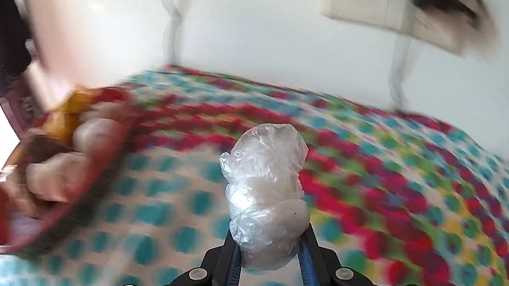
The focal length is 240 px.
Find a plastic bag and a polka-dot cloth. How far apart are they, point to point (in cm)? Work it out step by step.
Plastic bag: pixel (269, 212), depth ≈ 9.8 cm
Polka-dot cloth: pixel (409, 202), depth ≈ 19.5 cm
Gap in the image plane ≈ 13.4 cm
Depth gap = 19.5 − 9.8 = 9.7 cm
Total distance = √(gap in the image plane² + depth gap²) = √(13.4² + 9.7²) = 16.5 cm
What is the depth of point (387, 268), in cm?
15.5
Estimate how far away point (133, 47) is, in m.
0.416
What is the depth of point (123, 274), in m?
0.142
